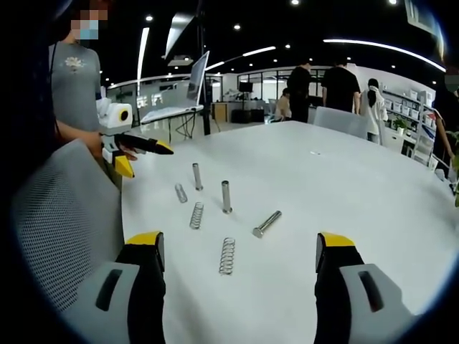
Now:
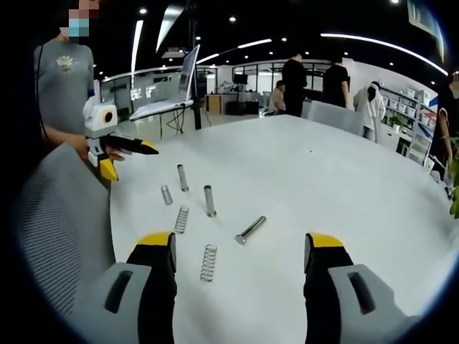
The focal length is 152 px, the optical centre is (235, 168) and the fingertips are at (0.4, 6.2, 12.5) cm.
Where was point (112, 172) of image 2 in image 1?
[128, 168]
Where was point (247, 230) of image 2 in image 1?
[264, 223]
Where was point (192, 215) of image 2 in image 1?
[207, 212]
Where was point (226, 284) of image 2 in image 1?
[242, 278]
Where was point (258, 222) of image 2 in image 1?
[274, 217]
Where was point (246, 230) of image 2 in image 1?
[263, 223]
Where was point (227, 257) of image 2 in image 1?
[245, 250]
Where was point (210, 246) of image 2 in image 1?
[228, 239]
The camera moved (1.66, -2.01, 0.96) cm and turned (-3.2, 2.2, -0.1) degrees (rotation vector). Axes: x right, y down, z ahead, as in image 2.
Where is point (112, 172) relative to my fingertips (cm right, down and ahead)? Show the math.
Same point in image 1: (128, 168)
Lens distortion: too large to triangulate
Depth ≈ 18.8 cm
Right of the camera ≈ -19.9 cm
Down from the camera ≈ 0.6 cm
Offset = (right, down, depth) - fingertips = (-19.9, 0.6, 18.8) - (0.4, 6.2, 12.5) = (-20.3, -5.6, 6.3) cm
Between the fingers? no
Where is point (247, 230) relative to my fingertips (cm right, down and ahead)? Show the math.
Same point in image 1: (264, 223)
Lens distortion: small
Corrected for the turn = (264, 223) rotated by (3.2, -2.2, 0.1) degrees = (257, 213)
Disparity in y = 213 - 230 = -17 px
Pixels from centre = 213 - 168 = 45 px
Depth = (focal length × move down - pixels from centre × move ahead) / disparity = (152 × (-2.01) - 45 × 0.96) / (-17) = (-305.52 - 43.2) / (-17) = -348.72 / (-17) = 20.5 cm
Right of the camera ≈ 1.8 cm
Down from the camera ≈ 8.8 cm
Offset = (right, down, depth) - fingertips = (1.8, 8.8, 20.5) - (0.4, 6.2, 12.5) = (1.4, 2.6, 8.0) cm
Between the fingers? no
